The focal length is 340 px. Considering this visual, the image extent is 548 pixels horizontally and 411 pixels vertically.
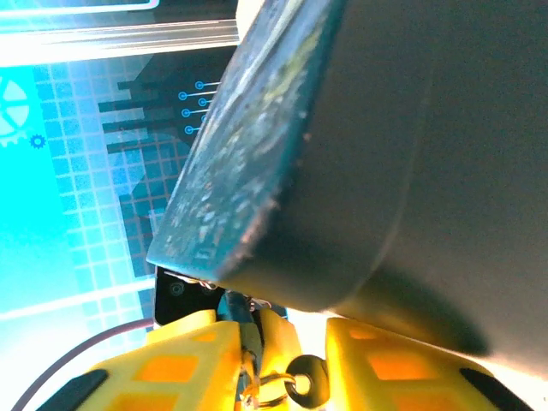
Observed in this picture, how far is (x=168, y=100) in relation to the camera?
711 millimetres

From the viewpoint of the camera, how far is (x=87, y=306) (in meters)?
0.683

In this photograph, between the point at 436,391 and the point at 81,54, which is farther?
the point at 81,54

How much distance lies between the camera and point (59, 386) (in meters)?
0.605

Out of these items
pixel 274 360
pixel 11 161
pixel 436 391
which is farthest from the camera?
pixel 11 161

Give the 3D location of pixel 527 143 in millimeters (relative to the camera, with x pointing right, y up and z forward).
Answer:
(37, 10, 49)

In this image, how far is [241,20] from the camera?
617 mm

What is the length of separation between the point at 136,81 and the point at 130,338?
540 millimetres

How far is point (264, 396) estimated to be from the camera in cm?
10.3

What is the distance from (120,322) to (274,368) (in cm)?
70.0

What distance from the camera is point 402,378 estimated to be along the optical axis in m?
0.062

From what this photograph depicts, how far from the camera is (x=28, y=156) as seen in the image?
66.0 centimetres

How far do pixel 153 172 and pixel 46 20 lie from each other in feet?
1.063

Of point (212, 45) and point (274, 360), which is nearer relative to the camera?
point (274, 360)

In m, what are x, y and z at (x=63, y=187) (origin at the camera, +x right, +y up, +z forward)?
(-0.429, 0.043, 0.674)

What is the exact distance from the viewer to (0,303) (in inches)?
25.54

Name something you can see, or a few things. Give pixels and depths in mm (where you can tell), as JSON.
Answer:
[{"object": "bluish padlock", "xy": [234, 306], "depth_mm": 108}, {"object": "key", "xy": [317, 375]}]

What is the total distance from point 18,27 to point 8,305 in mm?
524
